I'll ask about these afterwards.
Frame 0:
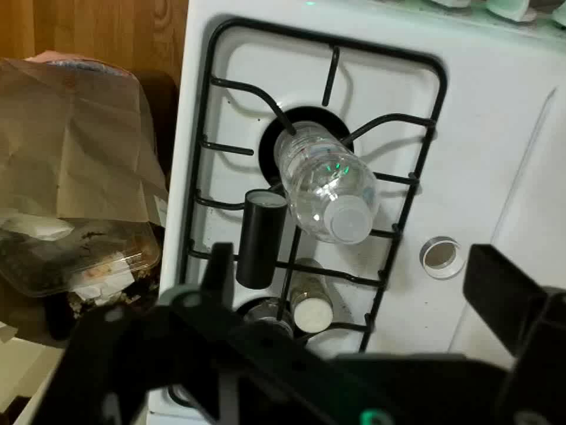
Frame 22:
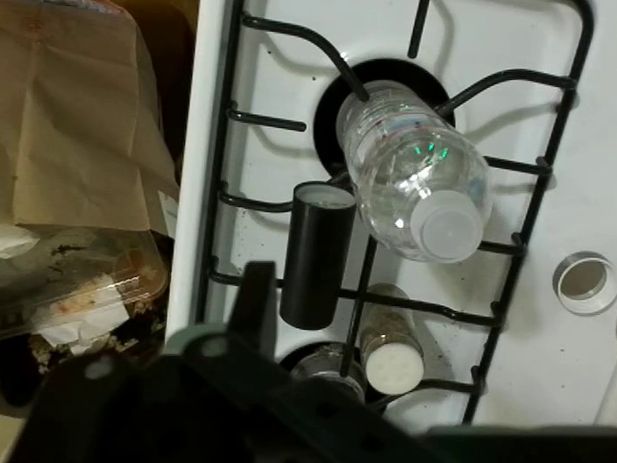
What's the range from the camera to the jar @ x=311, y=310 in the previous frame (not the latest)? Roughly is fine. I'd say 43 centimeters.
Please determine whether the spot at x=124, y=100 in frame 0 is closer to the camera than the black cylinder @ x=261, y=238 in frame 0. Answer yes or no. No.
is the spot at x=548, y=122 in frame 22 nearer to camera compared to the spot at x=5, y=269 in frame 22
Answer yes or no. Yes.
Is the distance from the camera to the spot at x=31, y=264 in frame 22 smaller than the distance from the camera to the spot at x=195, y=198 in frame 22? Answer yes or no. No.
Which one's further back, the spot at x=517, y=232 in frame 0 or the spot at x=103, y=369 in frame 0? The spot at x=517, y=232 in frame 0 is farther.
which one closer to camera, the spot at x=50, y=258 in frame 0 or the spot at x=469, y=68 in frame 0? The spot at x=469, y=68 in frame 0, I think.
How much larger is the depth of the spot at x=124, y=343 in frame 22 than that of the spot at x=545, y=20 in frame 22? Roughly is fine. Around 34 centimeters deeper.
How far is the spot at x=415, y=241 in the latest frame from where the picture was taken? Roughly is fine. Roughly 28 centimeters from the viewpoint.
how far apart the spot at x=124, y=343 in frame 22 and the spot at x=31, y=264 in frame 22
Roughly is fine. roughly 14 centimeters
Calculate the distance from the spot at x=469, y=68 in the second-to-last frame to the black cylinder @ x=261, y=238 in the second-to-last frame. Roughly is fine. Somewhere around 25 centimeters.
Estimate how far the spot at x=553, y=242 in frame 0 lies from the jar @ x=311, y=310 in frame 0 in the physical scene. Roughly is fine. I'd say 27 centimeters.
